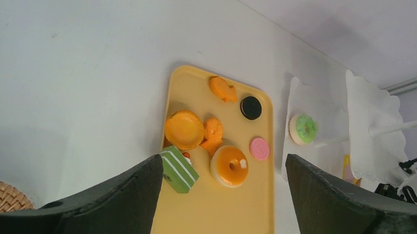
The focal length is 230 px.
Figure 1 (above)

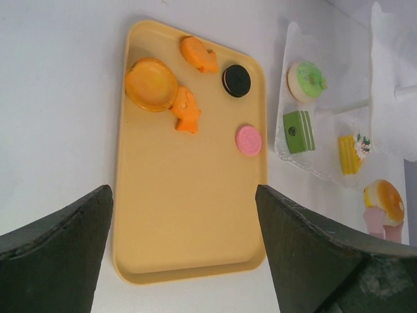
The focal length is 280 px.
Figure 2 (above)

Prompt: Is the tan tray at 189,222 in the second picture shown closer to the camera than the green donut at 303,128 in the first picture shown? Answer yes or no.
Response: yes

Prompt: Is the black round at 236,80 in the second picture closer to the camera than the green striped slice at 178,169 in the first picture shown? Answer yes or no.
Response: no

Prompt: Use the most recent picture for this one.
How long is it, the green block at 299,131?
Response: about 6.6 cm

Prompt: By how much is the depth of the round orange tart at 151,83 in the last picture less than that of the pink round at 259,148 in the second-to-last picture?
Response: 13.4 cm

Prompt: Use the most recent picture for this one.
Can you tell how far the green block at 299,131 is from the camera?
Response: about 43.9 cm

